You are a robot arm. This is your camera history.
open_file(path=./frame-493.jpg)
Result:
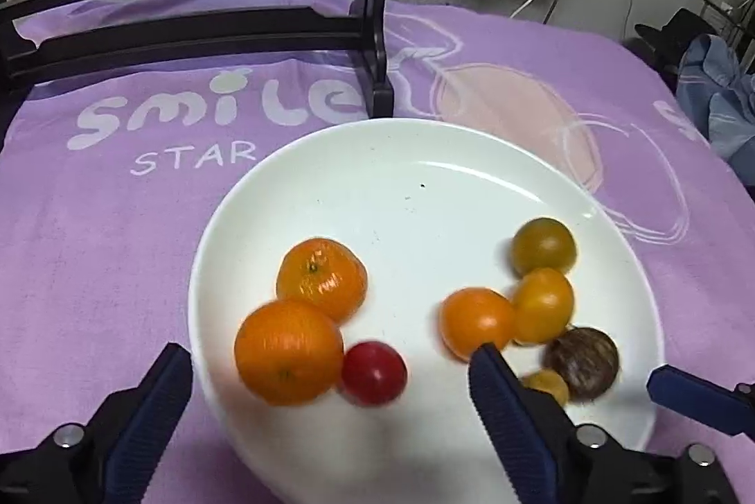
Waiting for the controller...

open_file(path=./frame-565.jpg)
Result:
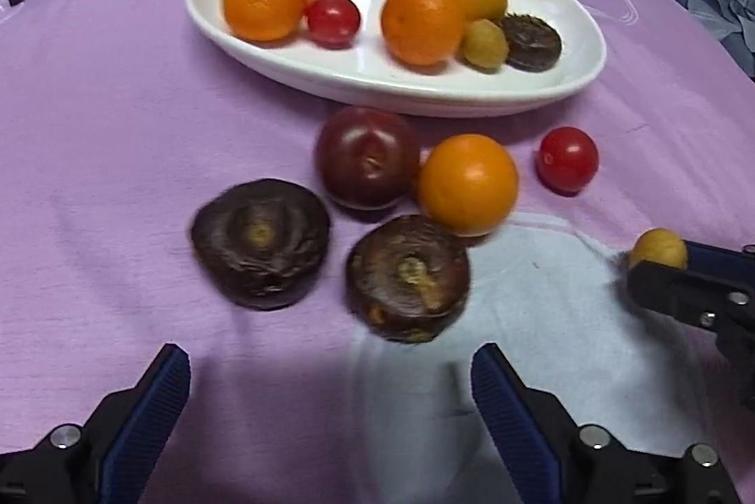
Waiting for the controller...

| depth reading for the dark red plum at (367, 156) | 13.9 centimeters. |
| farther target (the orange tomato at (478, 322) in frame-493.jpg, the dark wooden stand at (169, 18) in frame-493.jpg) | The dark wooden stand. |
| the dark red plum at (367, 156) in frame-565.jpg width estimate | 3.6 centimeters. |
